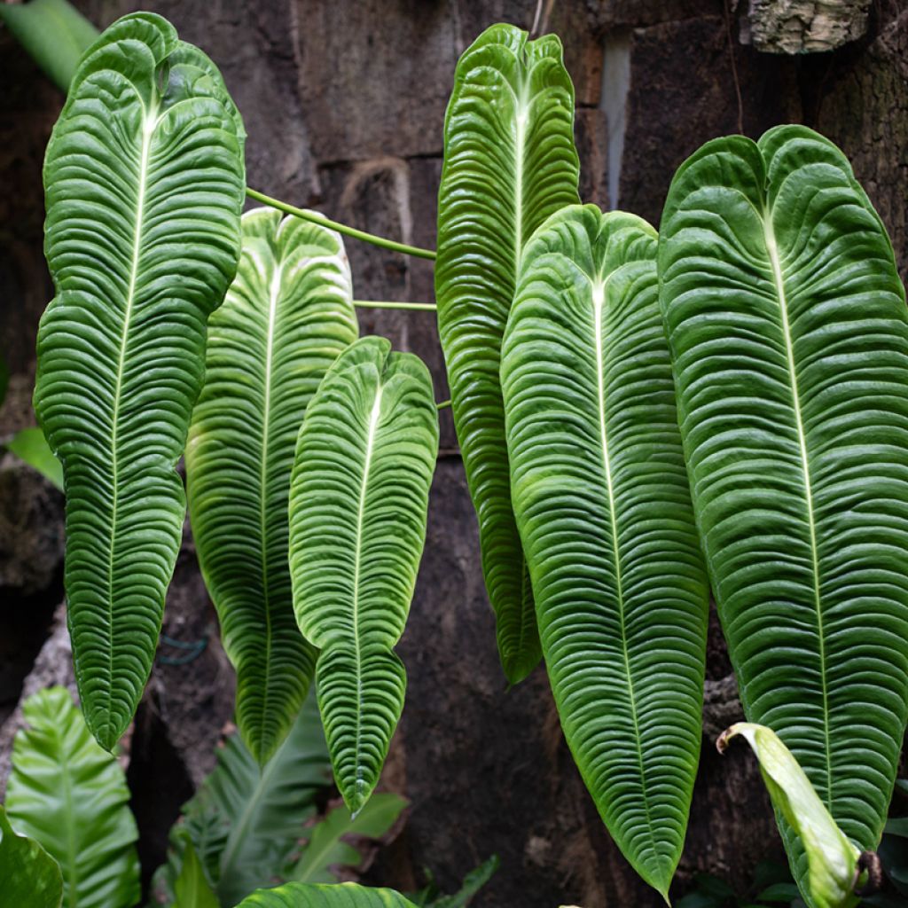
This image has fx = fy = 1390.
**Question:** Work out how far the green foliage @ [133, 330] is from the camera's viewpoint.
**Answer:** 4.2 feet.

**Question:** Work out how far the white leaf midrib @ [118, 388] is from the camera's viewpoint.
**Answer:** 4.1 feet.

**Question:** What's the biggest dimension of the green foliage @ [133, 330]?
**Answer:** 2.2 feet.

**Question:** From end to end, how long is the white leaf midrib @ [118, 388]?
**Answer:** 1.9 feet.

